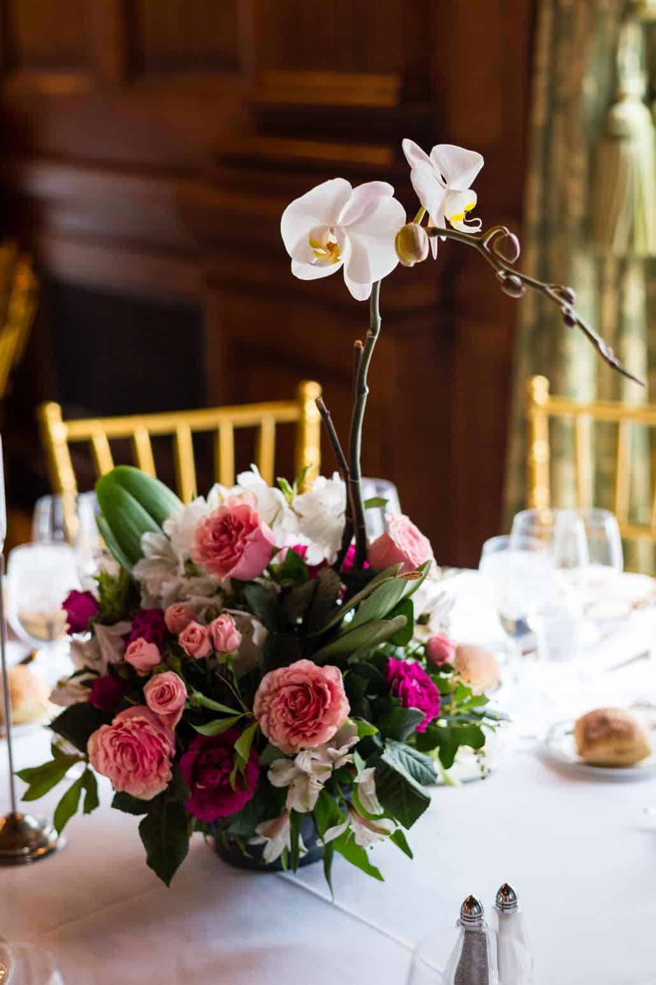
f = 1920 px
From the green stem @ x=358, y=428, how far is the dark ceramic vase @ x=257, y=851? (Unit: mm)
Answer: 422 mm
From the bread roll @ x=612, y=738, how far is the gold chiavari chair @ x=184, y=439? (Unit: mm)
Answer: 1296 mm
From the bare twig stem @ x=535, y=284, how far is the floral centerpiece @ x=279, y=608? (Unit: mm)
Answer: 390 mm
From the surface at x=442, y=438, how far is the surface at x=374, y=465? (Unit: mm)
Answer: 155 mm
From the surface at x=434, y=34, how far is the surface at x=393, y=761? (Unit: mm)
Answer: 2350 mm
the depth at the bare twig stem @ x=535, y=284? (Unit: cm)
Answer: 166.1 cm
